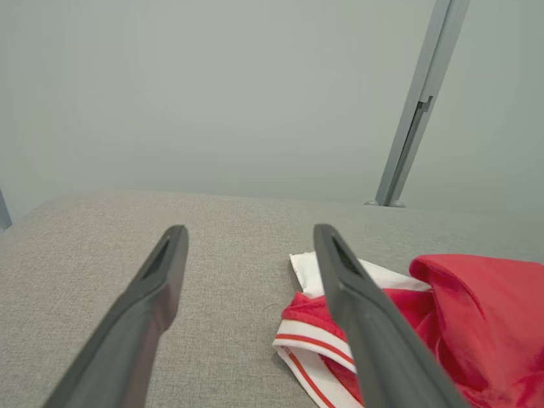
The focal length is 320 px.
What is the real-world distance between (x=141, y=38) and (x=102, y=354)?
70.7 cm

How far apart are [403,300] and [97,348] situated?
0.781 ft

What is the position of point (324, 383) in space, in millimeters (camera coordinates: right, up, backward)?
(37, -127, -221)

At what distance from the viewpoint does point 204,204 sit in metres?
0.449

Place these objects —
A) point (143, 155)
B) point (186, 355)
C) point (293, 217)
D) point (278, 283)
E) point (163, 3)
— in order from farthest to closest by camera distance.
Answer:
point (143, 155) → point (163, 3) → point (293, 217) → point (278, 283) → point (186, 355)

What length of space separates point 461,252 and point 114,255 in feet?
1.325

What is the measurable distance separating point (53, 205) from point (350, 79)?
601mm

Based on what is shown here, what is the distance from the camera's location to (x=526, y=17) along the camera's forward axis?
64.3 cm

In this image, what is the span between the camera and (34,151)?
0.716m

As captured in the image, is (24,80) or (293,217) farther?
(24,80)

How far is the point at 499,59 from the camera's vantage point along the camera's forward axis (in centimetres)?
68.2

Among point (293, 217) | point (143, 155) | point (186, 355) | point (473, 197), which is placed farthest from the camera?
point (473, 197)

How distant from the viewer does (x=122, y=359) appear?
0.059 meters

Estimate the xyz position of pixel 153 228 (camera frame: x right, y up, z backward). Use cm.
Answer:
(-14.3, -3.0, -37.5)

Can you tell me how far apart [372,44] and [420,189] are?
0.381 metres

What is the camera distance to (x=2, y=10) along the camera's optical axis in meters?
0.576

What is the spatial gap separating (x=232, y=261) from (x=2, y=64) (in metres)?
0.694

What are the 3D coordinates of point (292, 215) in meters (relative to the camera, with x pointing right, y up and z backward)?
(0.028, -0.016, -0.442)

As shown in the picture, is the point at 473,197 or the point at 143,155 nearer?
the point at 143,155

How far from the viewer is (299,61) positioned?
26.04 inches

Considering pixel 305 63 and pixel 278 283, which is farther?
pixel 305 63

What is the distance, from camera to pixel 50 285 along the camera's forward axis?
0.278 m

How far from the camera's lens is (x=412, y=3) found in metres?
0.624
